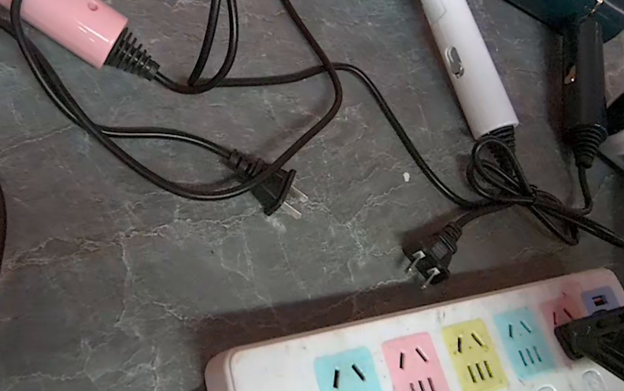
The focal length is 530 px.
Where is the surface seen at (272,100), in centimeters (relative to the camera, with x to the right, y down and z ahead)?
(-2.9, -6.1, 35.9)

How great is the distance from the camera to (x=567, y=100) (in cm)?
52.0

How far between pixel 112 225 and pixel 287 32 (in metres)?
0.202

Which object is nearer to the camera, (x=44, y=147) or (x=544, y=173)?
(x=44, y=147)

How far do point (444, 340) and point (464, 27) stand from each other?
245 millimetres

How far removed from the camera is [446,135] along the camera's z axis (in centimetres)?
43.7

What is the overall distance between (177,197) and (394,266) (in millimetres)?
146

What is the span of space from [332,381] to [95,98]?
0.621 ft

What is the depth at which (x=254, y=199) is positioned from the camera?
1.044 feet

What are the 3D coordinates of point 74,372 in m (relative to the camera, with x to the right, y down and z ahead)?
(-0.107, 0.073, 0.231)

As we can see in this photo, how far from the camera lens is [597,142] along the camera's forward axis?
49.3cm

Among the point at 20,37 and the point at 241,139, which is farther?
the point at 241,139

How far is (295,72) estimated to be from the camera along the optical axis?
0.380m

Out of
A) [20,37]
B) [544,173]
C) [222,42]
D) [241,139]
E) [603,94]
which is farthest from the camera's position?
[603,94]

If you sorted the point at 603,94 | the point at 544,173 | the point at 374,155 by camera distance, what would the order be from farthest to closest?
1. the point at 603,94
2. the point at 544,173
3. the point at 374,155

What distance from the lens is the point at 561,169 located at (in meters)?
0.495

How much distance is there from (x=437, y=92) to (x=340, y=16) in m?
0.100

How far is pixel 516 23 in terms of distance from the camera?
0.570 meters

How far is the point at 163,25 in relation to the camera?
1.102ft

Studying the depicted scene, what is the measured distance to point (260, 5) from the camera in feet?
1.284

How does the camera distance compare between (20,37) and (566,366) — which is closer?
(20,37)

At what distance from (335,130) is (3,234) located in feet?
0.743

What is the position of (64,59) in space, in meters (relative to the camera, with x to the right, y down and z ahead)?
(-0.146, -0.075, 0.287)
